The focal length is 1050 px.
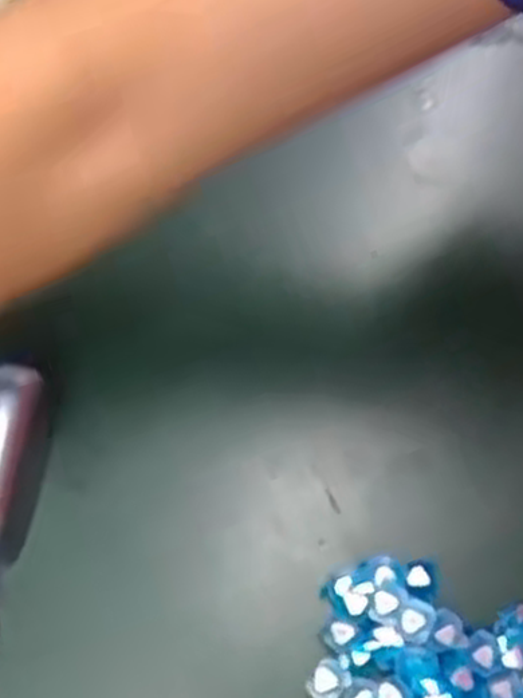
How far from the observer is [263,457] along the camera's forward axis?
605mm

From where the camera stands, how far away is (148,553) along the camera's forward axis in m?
0.59

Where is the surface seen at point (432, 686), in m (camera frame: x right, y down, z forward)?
(0.050, 0.098, 0.311)

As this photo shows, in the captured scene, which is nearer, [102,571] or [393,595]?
[393,595]

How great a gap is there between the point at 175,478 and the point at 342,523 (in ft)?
0.34

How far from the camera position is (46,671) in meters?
0.56

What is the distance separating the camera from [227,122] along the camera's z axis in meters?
0.25

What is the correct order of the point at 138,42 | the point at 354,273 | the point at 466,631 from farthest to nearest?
the point at 354,273 → the point at 466,631 → the point at 138,42

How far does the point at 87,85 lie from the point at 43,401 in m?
0.13

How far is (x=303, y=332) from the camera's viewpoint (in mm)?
412

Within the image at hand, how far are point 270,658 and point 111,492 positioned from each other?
0.429 feet

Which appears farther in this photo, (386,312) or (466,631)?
(386,312)

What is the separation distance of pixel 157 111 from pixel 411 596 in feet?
0.54

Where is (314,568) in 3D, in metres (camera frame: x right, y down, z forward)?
(0.031, 0.126, 0.614)

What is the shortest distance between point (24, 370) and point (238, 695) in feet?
1.06

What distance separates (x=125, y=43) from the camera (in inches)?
9.36

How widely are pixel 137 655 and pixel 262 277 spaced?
0.27 meters

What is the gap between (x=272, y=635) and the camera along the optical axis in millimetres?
604

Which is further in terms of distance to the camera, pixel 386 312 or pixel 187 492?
pixel 187 492

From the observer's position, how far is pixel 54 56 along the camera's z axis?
0.24m

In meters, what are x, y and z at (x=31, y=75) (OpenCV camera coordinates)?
(-0.052, -0.062, 0.237)

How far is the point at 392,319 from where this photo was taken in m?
0.42

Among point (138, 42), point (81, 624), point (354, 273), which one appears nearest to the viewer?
point (138, 42)
